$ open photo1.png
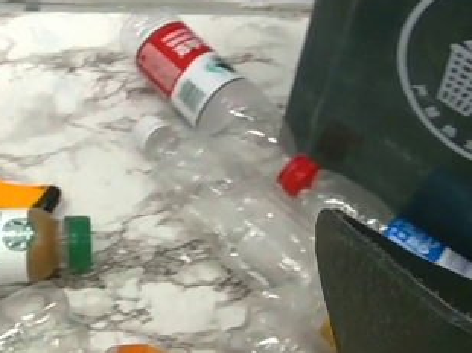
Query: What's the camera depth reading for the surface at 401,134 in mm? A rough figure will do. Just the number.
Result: 439
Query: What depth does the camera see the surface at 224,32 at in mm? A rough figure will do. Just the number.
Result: 651
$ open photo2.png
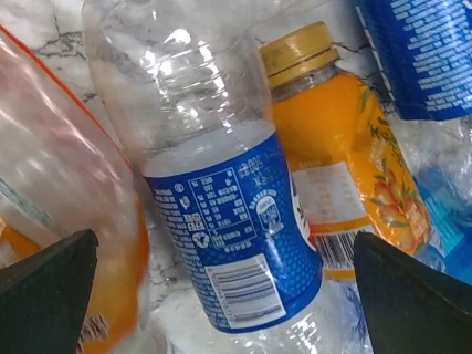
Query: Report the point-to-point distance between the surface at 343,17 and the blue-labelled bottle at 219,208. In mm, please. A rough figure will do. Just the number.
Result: 140
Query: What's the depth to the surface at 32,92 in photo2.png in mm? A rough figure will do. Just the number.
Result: 139
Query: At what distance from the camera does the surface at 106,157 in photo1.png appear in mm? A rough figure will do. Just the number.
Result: 513
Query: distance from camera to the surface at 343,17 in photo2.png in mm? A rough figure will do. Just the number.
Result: 236
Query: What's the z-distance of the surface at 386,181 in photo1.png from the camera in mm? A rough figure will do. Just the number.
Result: 481
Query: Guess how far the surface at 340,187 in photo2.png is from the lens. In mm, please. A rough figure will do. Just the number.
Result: 183
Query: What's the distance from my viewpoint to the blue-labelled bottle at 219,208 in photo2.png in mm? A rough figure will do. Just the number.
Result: 161
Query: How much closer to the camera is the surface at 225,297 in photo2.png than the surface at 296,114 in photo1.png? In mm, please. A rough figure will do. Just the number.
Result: 335
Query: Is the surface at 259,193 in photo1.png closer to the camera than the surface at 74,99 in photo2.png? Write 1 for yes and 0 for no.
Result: 0
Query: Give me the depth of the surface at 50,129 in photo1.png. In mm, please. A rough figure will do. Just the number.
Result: 519
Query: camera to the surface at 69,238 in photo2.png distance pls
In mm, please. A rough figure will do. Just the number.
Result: 137
